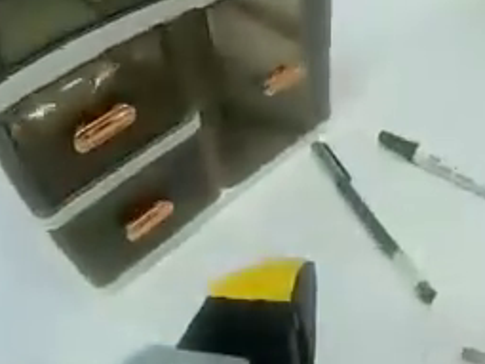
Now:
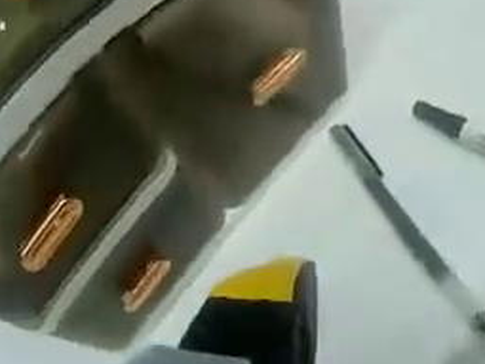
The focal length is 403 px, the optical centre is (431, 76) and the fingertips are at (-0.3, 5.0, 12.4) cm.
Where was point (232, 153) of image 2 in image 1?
[233, 148]
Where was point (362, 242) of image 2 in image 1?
[330, 224]
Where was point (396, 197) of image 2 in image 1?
[361, 195]
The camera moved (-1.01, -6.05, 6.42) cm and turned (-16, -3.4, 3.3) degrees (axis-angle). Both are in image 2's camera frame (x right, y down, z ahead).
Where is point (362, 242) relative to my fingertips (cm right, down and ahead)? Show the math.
Match in image 1: (330, 224)
Lens distortion: significant, but it mostly cancels in the depth
Without the rotation = (330, 224) rotated by (16, 3.4, -3.3) degrees = (365, 109)
Shift in y = 109 − 242 = -133 px
Pixels from centre = 109 − 76 = 33 px
Depth = (focal length × move down − pixels from centre × move ahead) / shift = (403 × (-6.05) − 33 × 6.42) / (-133) = (-2438.15 − 211.86) / (-133) = -2650.01 / (-133) = 19.9 cm
Right of the camera ≈ -3.7 cm
Down from the camera ≈ 8.9 cm
From the fingertips = (right, down, depth) − fingertips = (-3.7, 8.9, 19.9) − (-0.3, 5.0, 12.4) = (-3.4, 3.9, 7.5) cm
Would the fingertips close on that exact spot? no
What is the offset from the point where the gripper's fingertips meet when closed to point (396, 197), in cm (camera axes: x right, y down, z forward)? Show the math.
Match in image 1: (361, 195)
Lens distortion: small
Without the rotation = (361, 195) rotated by (16, 3.4, -3.3) degrees = (391, 82)
Shift in y = 82 − 197 = -115 px
Pixels from centre = 82 − 76 = 6 px
Depth = (focal length × move down − pixels from centre × move ahead) / shift = (403 × (-6.05) − 6 × 6.42) / (-115) = (-2438.15 − 38.52) / (-115) = -2476.67 / (-115) = 21.5 cm
Right of the camera ≈ -1.9 cm
Down from the camera ≈ 6.7 cm
From the fingertips = (right, down, depth) − fingertips = (-1.9, 6.7, 21.5) − (-0.3, 5.0, 12.4) = (-1.6, 1.7, 9.1) cm
Would the fingertips close on that exact spot? no
